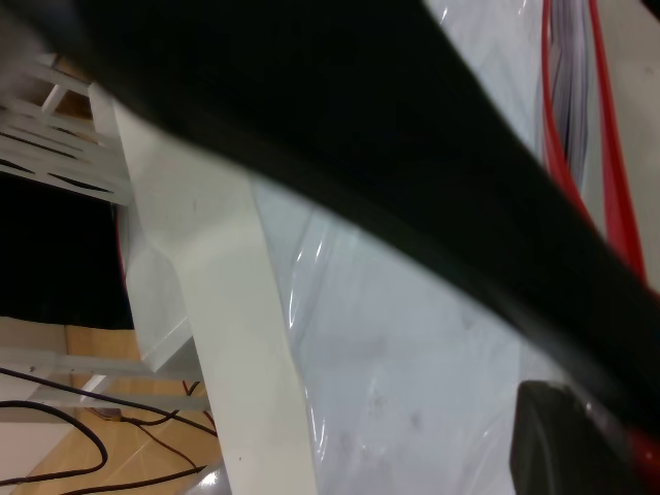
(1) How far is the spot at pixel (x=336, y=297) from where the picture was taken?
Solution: The picture puts the spot at pixel (x=336, y=297) at a depth of 12.2 inches.
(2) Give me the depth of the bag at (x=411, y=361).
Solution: The distance from the camera to the bag at (x=411, y=361) is 10.7 inches.
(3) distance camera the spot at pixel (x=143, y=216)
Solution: In this image, the depth of the spot at pixel (x=143, y=216) is roughly 17.8 inches.
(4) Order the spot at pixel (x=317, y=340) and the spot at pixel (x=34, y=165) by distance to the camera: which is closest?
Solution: When the spot at pixel (x=317, y=340) and the spot at pixel (x=34, y=165) are compared by distance to the camera, the closer is the spot at pixel (x=317, y=340).
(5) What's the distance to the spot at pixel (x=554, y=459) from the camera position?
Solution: The z-distance from the camera to the spot at pixel (x=554, y=459) is 3.7 inches.
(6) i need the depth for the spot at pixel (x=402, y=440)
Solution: Looking through the camera, the spot at pixel (x=402, y=440) is about 10.6 inches away.
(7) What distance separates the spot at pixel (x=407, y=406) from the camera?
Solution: The spot at pixel (x=407, y=406) appears at a camera distance of 10.6 inches.
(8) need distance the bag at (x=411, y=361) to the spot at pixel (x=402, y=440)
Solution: The distance separating the bag at (x=411, y=361) and the spot at pixel (x=402, y=440) is roughly 1.3 inches.
